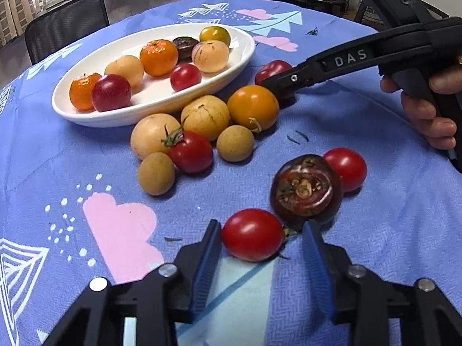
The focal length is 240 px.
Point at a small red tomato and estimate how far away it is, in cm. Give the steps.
Location: (254, 235)
Edges: (253, 208), (253, 261)
Size in the image = 261 - 208 = 53 px
Actual size ≈ 2.7 cm
Depth = focal length × actual size / size in the image = 240 × 2.7 / 53 = 12.2 cm
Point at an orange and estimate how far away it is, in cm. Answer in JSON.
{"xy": [158, 56], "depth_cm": 22.8}
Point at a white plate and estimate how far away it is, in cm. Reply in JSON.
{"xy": [154, 102], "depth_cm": 16.4}
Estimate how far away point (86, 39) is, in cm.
41.9
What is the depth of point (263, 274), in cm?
11.6
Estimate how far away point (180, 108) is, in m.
0.191
